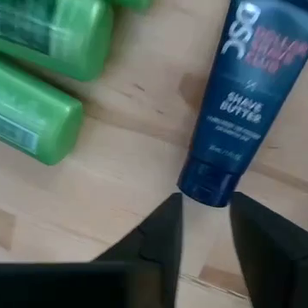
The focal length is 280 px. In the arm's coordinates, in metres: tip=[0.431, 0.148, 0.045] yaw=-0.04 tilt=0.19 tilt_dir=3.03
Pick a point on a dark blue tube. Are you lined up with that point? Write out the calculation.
Dark blue tube: pixel (256, 94)
Spot straight below the gripper: (215, 182)
Error right in the picture ~ 0.015 m
Error up in the picture ~ 0.038 m
Picture right, in the arm's axes = (cos(yaw), sin(yaw)) = (cos(-0.04), sin(-0.04)) = (0.999, -0.040)
Picture up, in the arm's axes = (-sin(yaw), cos(yaw)) = (0.040, 0.999)
Move = error right * picture right + error up * picture up = 0.015 * (0.999, -0.040) + 0.038 * (0.040, 0.999) = (0.017, 0.037) m
Goal = tip + move = (0.431, 0.148) + (0.017, 0.037) = (0.448, 0.185) m
Length of the move = sqrt(0.017**2 + 0.037**2) = 0.041 m
Lined up (within 0.02 m)? 0.041 >= 0.02, so no
